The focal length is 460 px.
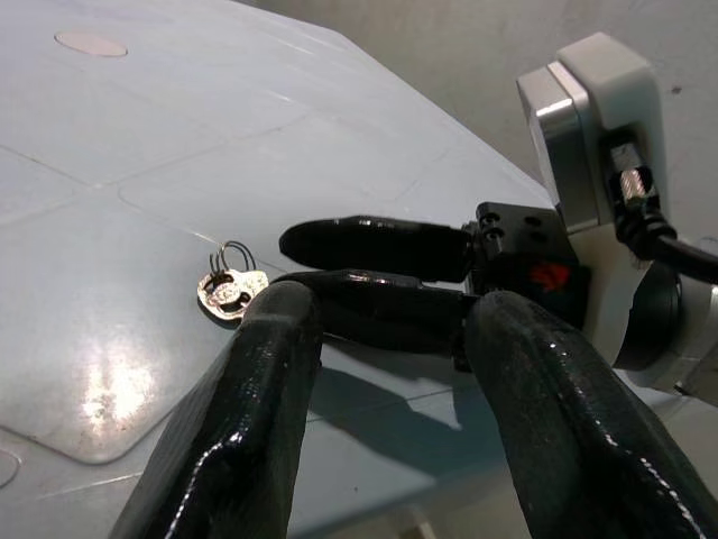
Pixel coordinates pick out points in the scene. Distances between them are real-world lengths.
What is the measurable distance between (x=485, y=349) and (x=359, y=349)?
3.86 inches

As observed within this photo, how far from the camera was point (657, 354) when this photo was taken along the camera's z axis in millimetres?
159

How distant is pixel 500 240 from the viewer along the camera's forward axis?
0.517ft

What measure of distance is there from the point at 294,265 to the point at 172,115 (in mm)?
163

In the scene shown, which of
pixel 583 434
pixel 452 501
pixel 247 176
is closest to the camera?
pixel 583 434

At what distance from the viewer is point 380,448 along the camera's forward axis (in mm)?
156

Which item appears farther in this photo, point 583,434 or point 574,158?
point 574,158

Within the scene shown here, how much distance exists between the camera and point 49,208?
0.626ft

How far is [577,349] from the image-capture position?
0.233ft

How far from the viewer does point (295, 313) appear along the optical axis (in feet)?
0.266

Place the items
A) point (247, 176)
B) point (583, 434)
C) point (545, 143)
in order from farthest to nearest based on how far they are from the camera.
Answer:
point (247, 176)
point (545, 143)
point (583, 434)

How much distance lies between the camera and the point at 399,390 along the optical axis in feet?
0.584

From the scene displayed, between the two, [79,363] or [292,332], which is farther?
[79,363]

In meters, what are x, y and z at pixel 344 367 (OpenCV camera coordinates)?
(-0.009, 0.038, 0.176)

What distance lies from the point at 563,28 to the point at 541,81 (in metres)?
0.628

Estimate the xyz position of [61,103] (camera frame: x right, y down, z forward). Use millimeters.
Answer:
(-178, -96, 262)

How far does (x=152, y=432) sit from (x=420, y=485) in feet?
0.280

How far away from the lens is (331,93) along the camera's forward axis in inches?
18.60

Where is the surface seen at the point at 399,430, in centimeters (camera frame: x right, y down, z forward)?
(1.2, 5.8, 16.4)

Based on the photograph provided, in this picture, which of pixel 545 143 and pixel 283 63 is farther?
pixel 283 63

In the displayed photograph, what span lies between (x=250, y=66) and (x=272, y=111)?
0.377ft

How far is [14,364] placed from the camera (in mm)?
133

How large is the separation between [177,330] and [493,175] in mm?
362
